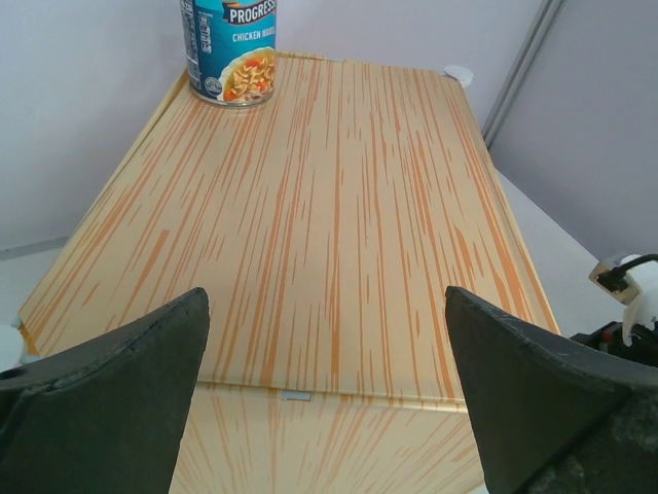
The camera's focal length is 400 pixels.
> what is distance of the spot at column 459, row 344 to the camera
The depth is 13.3 cm.
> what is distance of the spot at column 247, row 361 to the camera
The depth is 20.3 cm.
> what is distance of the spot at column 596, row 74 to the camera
The depth is 72.2 cm.
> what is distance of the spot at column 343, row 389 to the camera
The depth is 19.8 cm.
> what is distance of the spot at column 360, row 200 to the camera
The depth is 30.7 cm.
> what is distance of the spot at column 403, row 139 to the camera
The depth is 37.4 cm.
